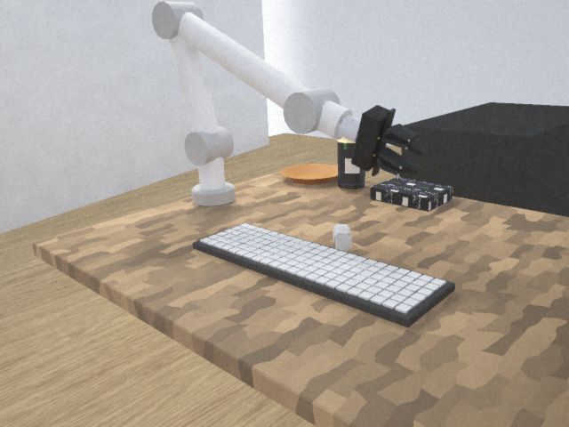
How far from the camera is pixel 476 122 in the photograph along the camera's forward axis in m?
2.200

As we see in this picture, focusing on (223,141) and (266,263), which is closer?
(266,263)

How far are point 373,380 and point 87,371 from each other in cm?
190.9

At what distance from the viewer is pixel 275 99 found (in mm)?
978

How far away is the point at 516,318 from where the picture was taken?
0.666 meters

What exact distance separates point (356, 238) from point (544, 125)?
1476 mm

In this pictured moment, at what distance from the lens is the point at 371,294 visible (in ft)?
2.313

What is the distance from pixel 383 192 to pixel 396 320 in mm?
522

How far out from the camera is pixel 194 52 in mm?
1116

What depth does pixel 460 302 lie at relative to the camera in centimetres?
71.1

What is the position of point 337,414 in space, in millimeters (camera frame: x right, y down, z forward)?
(52, 197, 509)

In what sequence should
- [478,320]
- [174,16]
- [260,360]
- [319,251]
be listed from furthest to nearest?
[174,16], [319,251], [478,320], [260,360]

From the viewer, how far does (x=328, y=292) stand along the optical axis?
73.0 cm

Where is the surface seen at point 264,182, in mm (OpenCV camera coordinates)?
(-52, -80, 1351)

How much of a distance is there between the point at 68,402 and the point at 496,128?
77.30 inches

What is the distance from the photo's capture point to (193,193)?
117.9 centimetres

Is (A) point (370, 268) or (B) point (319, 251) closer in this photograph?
(A) point (370, 268)
